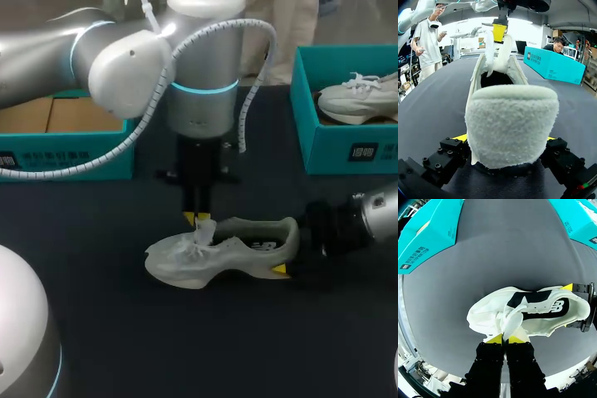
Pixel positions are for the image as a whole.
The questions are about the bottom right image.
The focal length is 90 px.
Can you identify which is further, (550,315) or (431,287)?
(431,287)

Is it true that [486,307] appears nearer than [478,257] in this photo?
Yes

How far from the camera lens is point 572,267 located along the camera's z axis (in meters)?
0.193

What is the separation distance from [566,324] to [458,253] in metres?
0.358

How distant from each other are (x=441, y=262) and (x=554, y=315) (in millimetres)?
386

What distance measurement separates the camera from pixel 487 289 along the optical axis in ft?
0.780

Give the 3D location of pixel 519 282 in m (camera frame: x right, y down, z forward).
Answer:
(0.058, -0.043, 0.225)

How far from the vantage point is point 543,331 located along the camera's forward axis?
0.521ft

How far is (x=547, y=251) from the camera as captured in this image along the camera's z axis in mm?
200

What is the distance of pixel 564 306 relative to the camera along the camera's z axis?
178mm

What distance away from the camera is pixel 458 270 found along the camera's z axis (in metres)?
0.240

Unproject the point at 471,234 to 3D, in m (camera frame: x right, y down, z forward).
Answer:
(-0.087, -0.206, 0.217)

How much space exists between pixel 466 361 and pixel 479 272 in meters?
0.368

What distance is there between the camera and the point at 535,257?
20.8cm

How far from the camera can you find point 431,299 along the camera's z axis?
270 mm

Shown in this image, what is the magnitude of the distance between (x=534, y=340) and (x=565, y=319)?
5.10 inches

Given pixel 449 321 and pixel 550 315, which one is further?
pixel 449 321
